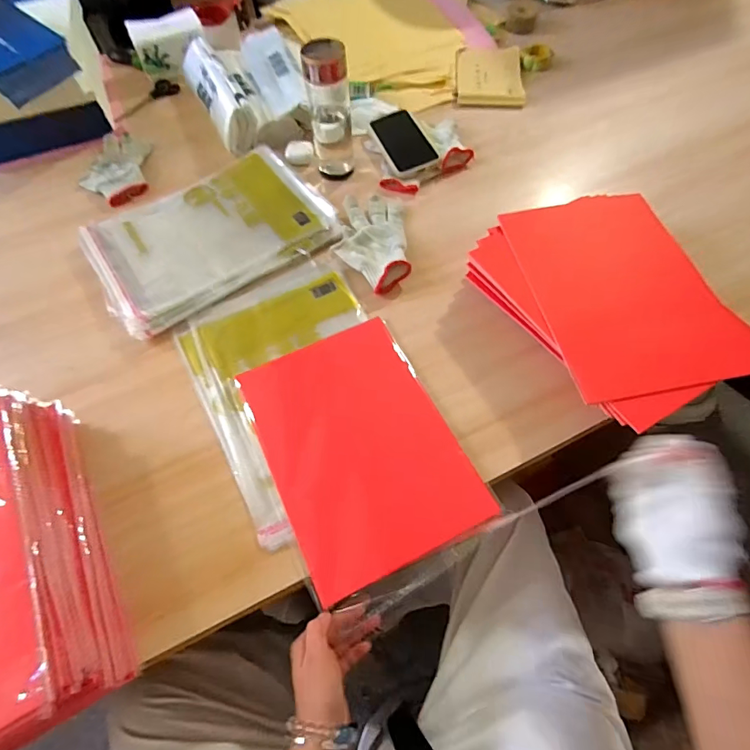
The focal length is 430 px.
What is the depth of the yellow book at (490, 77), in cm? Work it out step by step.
Edge pixels: (454, 77), (522, 78)
Physical size ≈ 13.8 cm
Size in the image = sqrt((522 - 454)^2 + (78 - 77)^2) = 68 px
Distance from the camera = focal length * physical size / size in the image = 430 * 13.8 / 68 = 87.3 cm
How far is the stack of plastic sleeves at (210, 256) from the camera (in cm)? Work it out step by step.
Edge pixels: (107, 307), (331, 204)
Physical size ≈ 38.5 cm
Size in the image = sqrt((331 - 107)^2 + (307 - 204)^2) = 247 px
Distance from the camera = focal length * physical size / size in the image = 430 * 38.5 / 247 = 67.0 cm
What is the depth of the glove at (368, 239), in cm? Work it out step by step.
Edge pixels: (376, 195), (376, 294)
Physical size ≈ 15.1 cm
Size in the image = 294 - 195 = 99 px
Distance from the camera = focal length * physical size / size in the image = 430 * 15.1 / 99 = 65.6 cm
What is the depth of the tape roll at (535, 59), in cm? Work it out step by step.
Edge pixels: (520, 58), (553, 58)
Physical size ≈ 7.2 cm
Size in the image = 553 - 520 = 33 px
Distance from the camera = focal length * physical size / size in the image = 430 * 7.2 / 33 = 93.8 cm
